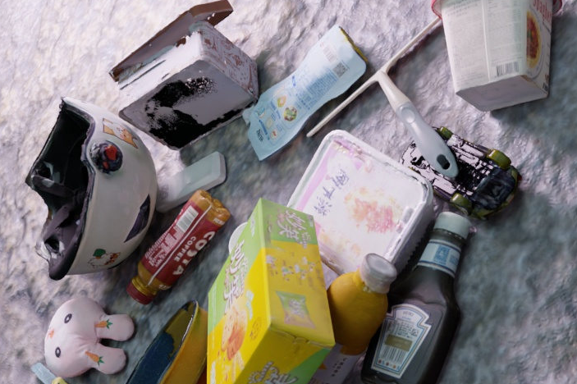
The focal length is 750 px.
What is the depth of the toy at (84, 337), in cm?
109.5
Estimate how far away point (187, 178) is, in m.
1.08
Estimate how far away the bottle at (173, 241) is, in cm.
103.2
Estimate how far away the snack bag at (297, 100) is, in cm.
100.3
